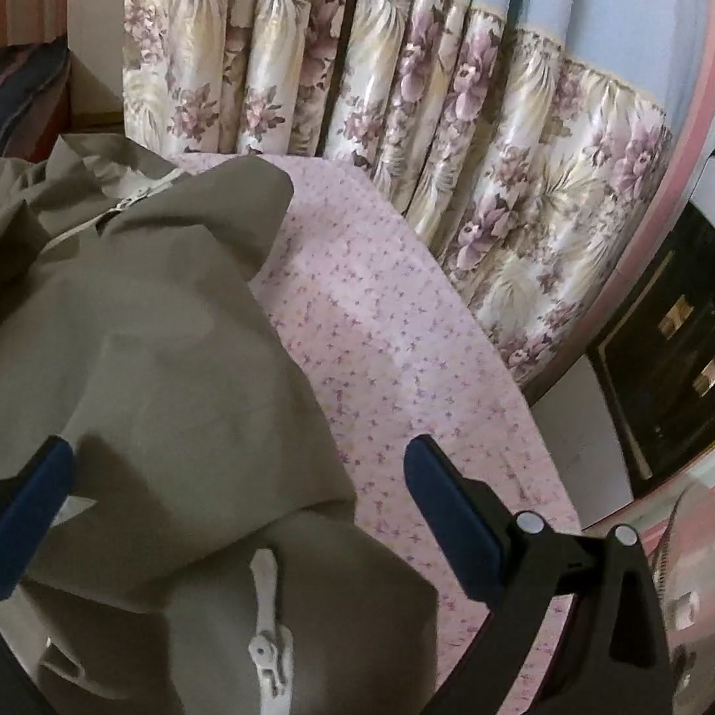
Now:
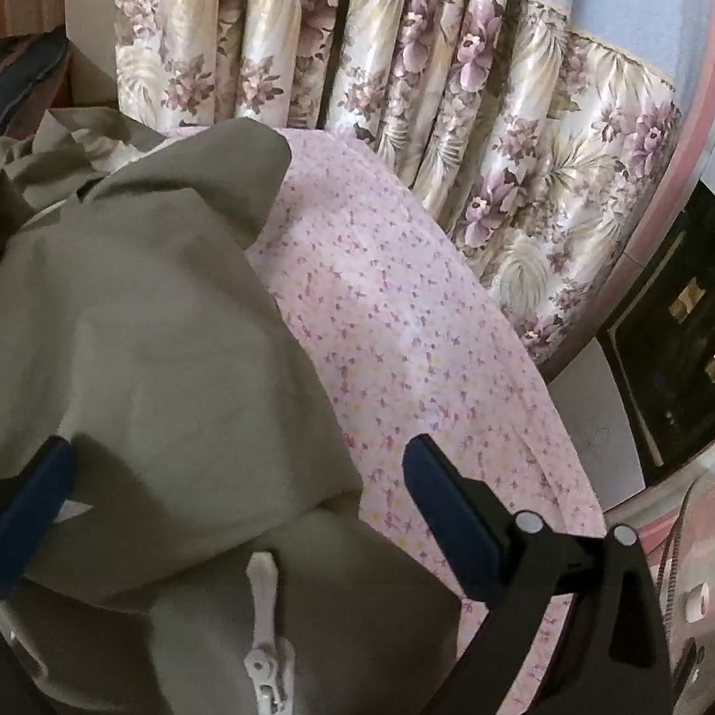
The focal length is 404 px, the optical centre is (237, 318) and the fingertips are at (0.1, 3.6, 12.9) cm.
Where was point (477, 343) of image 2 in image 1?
[463, 367]
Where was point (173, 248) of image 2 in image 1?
[183, 277]
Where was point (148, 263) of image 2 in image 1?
[160, 289]
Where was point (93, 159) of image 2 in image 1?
[103, 185]
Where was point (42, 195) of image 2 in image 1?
[55, 220]
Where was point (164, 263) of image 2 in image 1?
[174, 288]
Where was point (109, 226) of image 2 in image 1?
[125, 257]
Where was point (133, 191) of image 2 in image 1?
[147, 226]
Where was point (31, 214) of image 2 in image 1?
[48, 240]
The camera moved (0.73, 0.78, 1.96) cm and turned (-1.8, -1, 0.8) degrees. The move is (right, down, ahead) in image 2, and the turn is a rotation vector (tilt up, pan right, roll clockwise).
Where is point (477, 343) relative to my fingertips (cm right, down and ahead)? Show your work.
In image 1: (463, 367)
Lens distortion: too large to triangulate
Depth ~ 21.2 cm
Right of the camera ~ 14.5 cm
Down from the camera ~ 1.5 cm
From the fingertips = (right, down, depth) - fingertips = (14.5, 1.5, 21.2) - (0.1, 3.6, 12.9) = (14.4, -2.1, 8.3) cm
If I closed now, would that point be between the fingertips? no
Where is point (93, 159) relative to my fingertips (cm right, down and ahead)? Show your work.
In image 1: (103, 185)
Lens distortion: too large to triangulate
Depth ~ 29.6 cm
Right of the camera ~ -11.8 cm
Down from the camera ~ -12.9 cm
From the fingertips = (right, down, depth) - fingertips = (-11.8, -12.9, 29.6) - (0.1, 3.6, 12.9) = (-11.9, -16.5, 16.7) cm
If I closed now, would that point be between the fingertips? no
